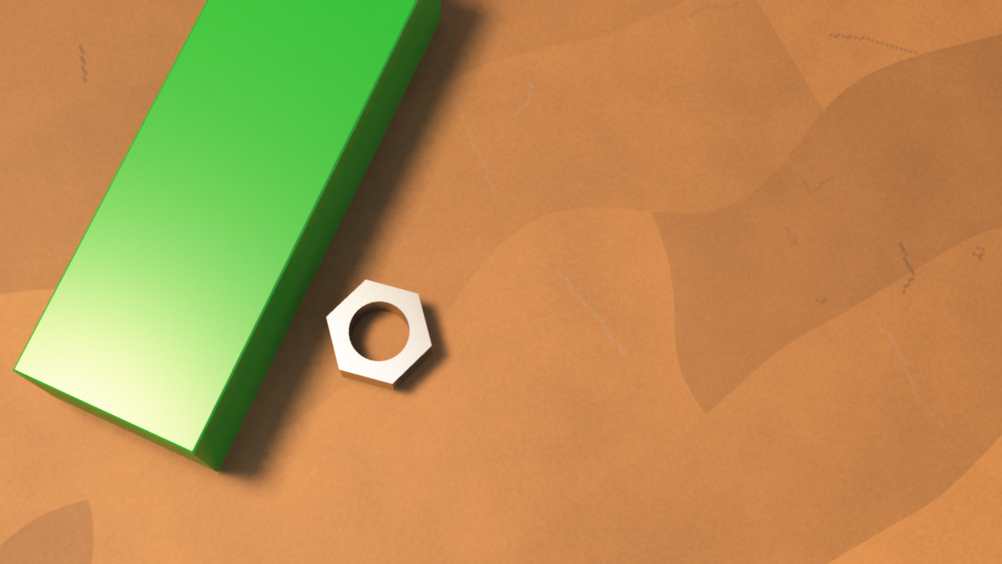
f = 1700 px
What's the distance to the nut located at (366, 305) from the camera position? Roughly is fine.
Approximately 35 centimetres.

Report the depth value at point (104, 358). Roughly is fine.
Approximately 32 centimetres.

Distance of point (680, 397) from the lens? Roughly is fine.
Approximately 35 centimetres.

Distance of point (59, 309) from the lens? Roughly is fine.
Approximately 32 centimetres.

What's the camera's distance to point (80, 384)? Roughly is fine.
Approximately 32 centimetres.

